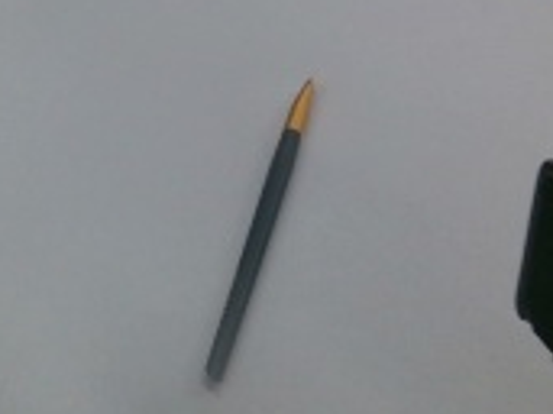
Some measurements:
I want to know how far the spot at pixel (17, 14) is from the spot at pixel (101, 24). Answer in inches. About 1.7 inches.
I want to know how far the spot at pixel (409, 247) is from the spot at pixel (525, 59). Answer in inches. About 5.5 inches.
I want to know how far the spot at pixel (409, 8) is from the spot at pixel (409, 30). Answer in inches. About 0.9 inches.
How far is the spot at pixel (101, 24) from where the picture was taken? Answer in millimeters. About 324 millimeters.
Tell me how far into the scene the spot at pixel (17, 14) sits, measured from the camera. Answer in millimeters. About 324 millimeters.
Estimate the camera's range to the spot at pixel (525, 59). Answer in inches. About 13.1 inches.
